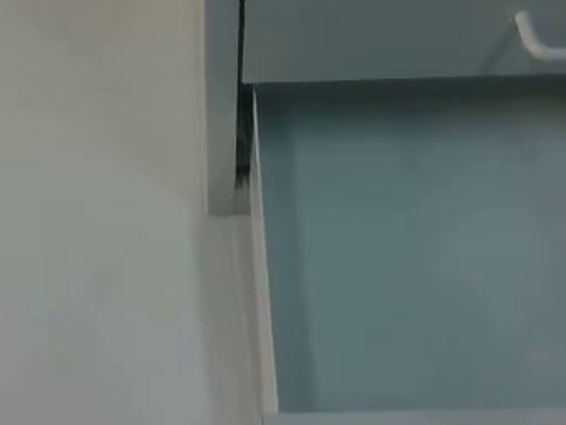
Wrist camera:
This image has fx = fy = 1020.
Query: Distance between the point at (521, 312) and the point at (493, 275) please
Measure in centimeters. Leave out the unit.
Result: 2.4
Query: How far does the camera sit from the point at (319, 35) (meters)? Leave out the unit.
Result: 0.470
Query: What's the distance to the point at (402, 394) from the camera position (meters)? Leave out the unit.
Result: 0.492
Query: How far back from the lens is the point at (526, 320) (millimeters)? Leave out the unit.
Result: 524
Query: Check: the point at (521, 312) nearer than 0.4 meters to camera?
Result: no
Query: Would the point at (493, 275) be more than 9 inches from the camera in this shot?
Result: yes
